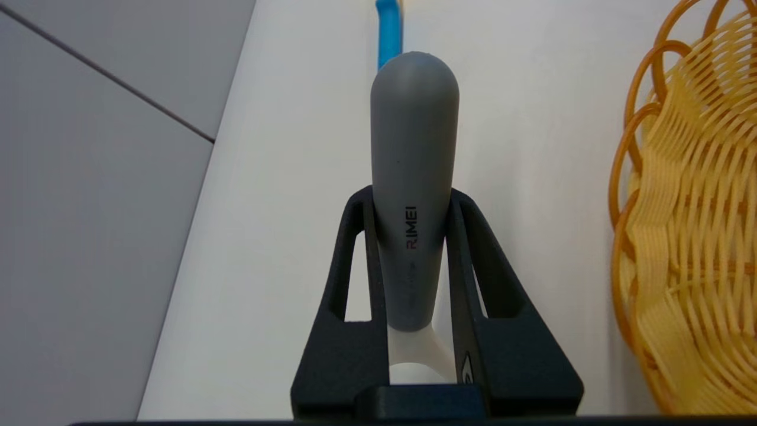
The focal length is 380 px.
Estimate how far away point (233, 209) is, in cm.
27.3
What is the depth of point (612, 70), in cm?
19.9
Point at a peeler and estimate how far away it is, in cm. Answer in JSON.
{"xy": [413, 165], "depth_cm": 10.3}
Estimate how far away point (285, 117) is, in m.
0.28
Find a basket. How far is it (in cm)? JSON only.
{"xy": [692, 236], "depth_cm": 14.8}
